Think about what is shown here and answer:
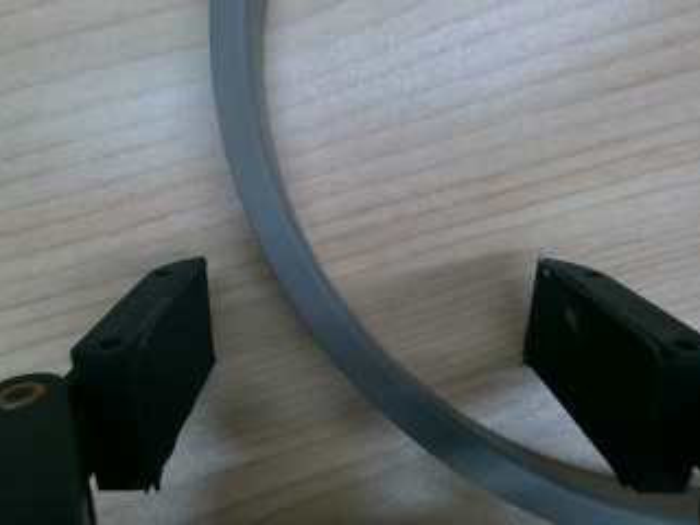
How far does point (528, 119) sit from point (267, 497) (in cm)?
10.3

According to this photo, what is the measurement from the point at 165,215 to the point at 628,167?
0.105m

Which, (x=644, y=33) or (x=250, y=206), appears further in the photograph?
(x=644, y=33)

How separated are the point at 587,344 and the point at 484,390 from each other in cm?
3.5

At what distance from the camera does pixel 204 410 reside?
0.341 feet

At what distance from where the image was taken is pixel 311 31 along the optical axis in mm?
107

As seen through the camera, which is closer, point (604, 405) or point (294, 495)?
point (604, 405)

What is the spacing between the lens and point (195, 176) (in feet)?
0.345

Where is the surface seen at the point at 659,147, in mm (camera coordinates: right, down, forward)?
(69, -26, 110)

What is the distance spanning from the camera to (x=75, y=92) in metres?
0.104

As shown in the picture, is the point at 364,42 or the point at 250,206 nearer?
the point at 250,206

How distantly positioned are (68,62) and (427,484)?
0.125 meters

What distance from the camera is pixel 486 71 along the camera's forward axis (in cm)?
10.9

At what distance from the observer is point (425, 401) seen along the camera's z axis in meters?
0.082

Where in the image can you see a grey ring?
(296, 248)

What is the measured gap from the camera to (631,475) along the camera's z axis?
69mm

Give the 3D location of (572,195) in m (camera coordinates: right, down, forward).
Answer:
(0.050, -0.015, 0.109)

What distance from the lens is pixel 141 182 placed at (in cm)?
10.4
